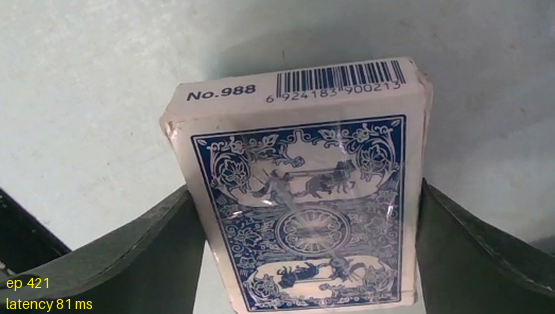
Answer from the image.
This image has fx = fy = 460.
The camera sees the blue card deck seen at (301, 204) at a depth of 0.125 m.
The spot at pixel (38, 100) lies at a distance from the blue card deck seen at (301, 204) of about 0.089 m.
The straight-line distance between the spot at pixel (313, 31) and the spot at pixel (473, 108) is 0.059 m.
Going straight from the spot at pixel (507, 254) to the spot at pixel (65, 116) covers 0.133 m.
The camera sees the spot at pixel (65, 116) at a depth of 0.150 m.
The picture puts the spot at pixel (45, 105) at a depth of 0.148 m.
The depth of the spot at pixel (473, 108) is 0.144 m.
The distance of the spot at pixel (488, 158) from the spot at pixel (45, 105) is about 0.148 m.
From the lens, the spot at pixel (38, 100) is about 0.147 m away.
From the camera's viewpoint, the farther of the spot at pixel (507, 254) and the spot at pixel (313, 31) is the spot at pixel (313, 31).
